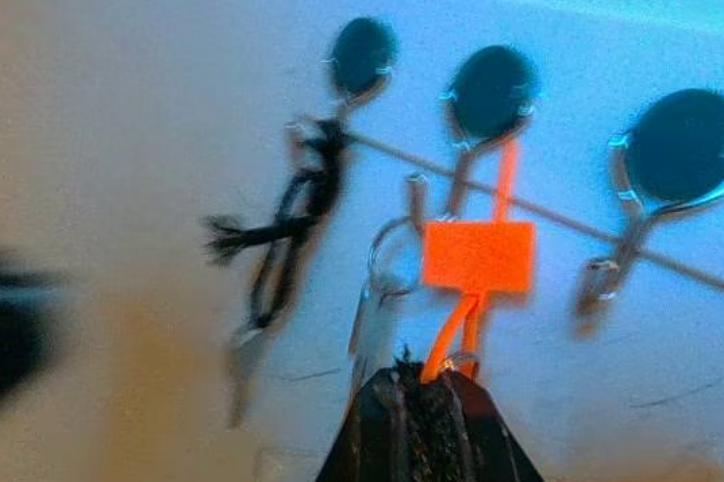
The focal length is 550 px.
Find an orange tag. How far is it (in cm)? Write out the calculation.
Location: (481, 257)
Endpoints: (423, 257), (532, 257)
Size in the image = 532 - 423 = 109 px
Real size ≈ 2.4 cm
Depth = focal length * real size / size in the image = 550 * 2.4 / 109 = 12.1 cm
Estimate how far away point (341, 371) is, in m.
0.148
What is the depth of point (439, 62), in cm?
13.1
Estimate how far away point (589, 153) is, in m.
0.110
